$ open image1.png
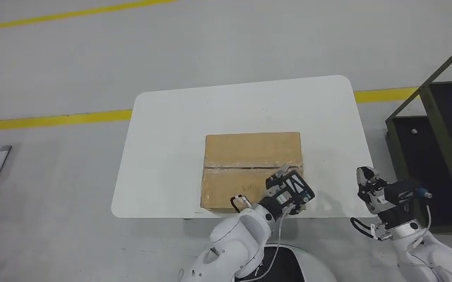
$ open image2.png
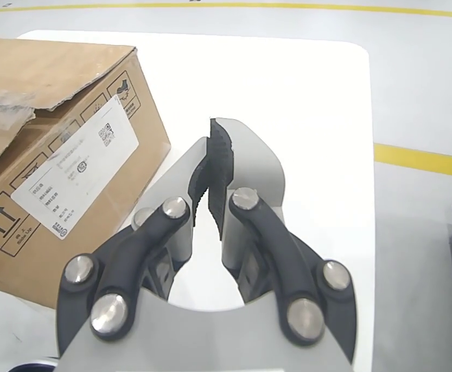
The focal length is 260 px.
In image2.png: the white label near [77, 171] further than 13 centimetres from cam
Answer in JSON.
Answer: {"result": true}
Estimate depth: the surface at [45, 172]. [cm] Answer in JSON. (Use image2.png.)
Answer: {"result_cm": 20.5}
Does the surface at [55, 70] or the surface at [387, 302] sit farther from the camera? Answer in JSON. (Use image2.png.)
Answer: {"result": "surface at [387, 302]"}
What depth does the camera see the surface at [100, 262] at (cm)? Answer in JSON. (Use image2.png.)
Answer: {"result_cm": 7.8}
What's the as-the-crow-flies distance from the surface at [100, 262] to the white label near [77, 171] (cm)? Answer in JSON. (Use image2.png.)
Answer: {"result_cm": 19.1}
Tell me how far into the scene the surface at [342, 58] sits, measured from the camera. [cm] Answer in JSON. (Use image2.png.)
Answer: {"result_cm": 46.6}
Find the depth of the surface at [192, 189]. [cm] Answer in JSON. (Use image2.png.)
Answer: {"result_cm": 10.1}
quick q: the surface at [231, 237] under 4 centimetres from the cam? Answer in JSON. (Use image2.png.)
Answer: {"result": false}
